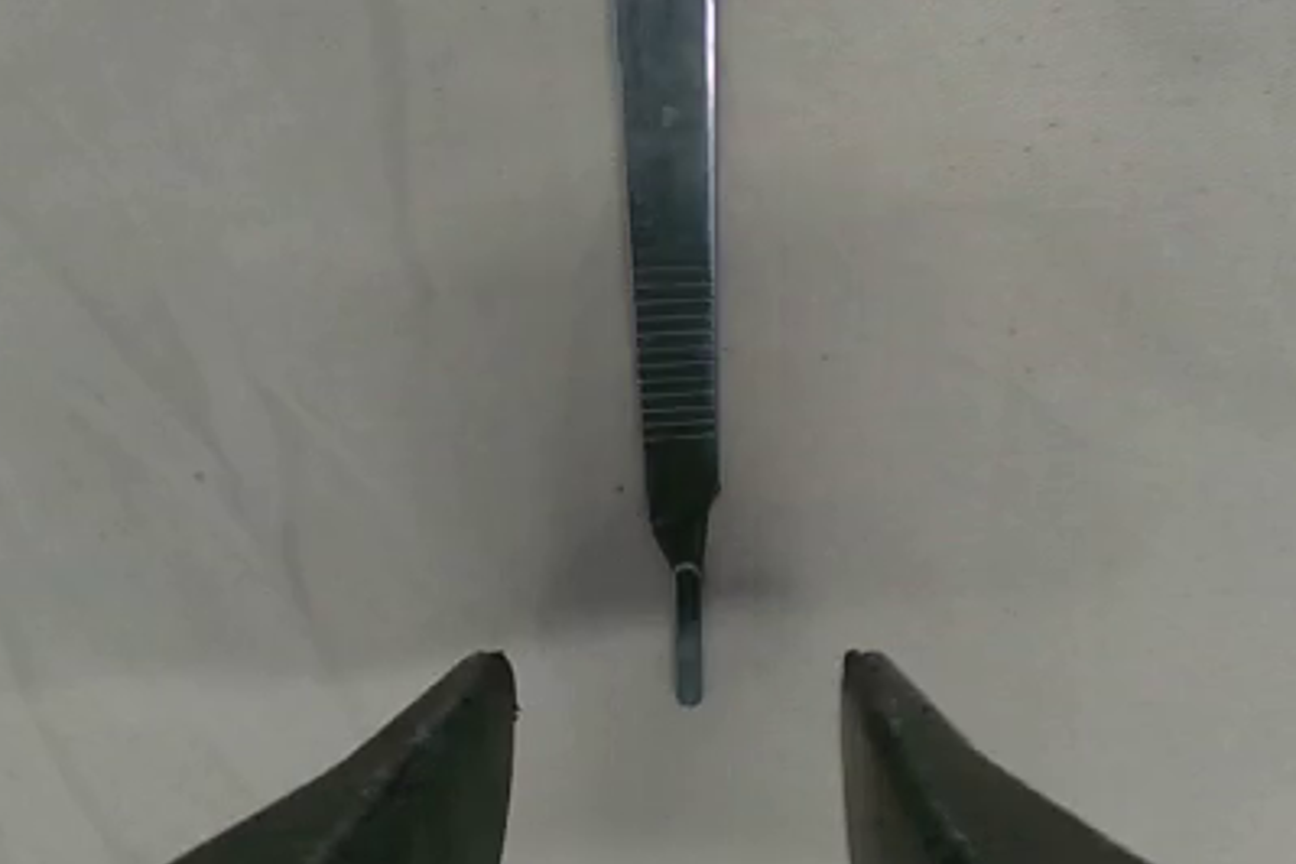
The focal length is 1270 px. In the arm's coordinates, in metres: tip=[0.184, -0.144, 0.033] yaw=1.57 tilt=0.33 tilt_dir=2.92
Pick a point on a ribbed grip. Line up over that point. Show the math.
Ribbed grip: pixel (677, 355)
Where the gripper would land: (672, 568)
Offset right in the picture ~ 0.001 m
Offset up in the picture ~ 0.031 m
Picture right, in the arm's axes = (cos(yaw), sin(yaw)) = (cos(1.57), sin(1.57)) = (0.001, 1.000)
Picture up, in the arm's axes = (-sin(yaw), cos(yaw)) = (-1.000, 0.001)
Move = offset right * picture right + offset up * picture up = 0.001 * (0.001, 1.000) + 0.031 * (-1.000, 0.001) = (-0.031, 0.001) m
Goal = tip + move = (0.184, -0.144) + (-0.031, 0.001) = (0.153, -0.143) m
Distance to move = sqrt((-0.031)**2 + 0.001**2) = 0.031 m
Already lined up (within 0.02 m)? 0.031 >= 0.02, so no
